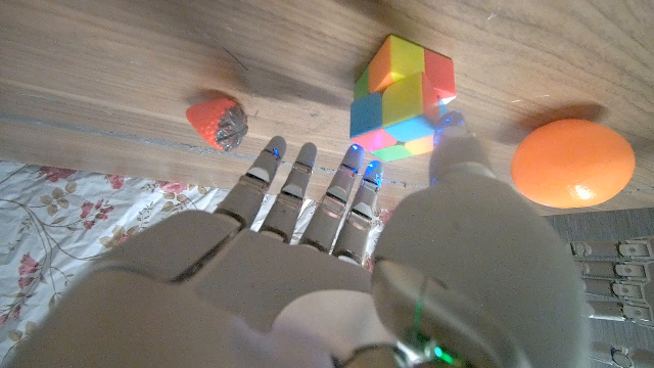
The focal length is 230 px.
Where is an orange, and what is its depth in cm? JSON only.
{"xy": [572, 165], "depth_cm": 17.7}
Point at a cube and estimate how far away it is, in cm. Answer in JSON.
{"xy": [404, 97], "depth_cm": 12.5}
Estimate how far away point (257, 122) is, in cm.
23.6
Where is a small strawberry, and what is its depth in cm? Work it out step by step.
Pixel: (217, 119)
Opposite edges: (200, 136), (240, 104)
Size in the image = √((240 − 200)² + (136 − 104)²) = 51 px
True size ≈ 4.1 cm
Distance = focal length × true size / size in the image = 230 × 4.1 / 51 = 18.5 cm
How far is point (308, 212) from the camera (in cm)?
62.4
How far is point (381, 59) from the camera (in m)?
0.138
